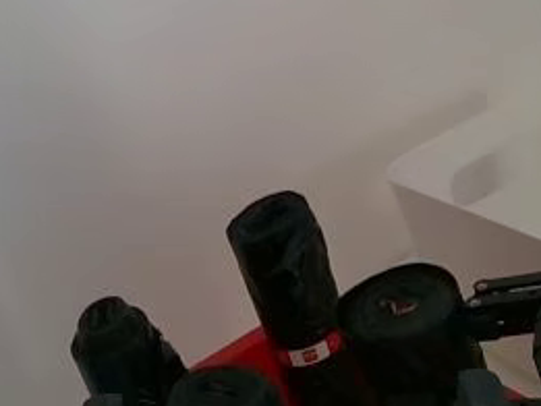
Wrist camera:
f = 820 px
The 3D distance between the point at (264, 299) and the point at (208, 195) comes to 164 millimetres.
The image puts the point at (208, 195) at a depth of 553 millimetres.
The z-distance from the camera to the point at (88, 249) is 518 millimetres.
The distance from the camera to the point at (181, 32) is 518 millimetres.
